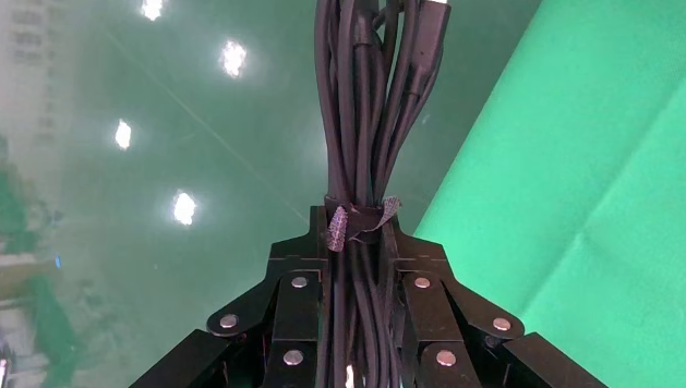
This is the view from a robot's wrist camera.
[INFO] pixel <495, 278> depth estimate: 39 cm
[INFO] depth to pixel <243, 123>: 58 cm
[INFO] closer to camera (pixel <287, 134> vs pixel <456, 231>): Pixel <456, 231>
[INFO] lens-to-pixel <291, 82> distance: 52 cm
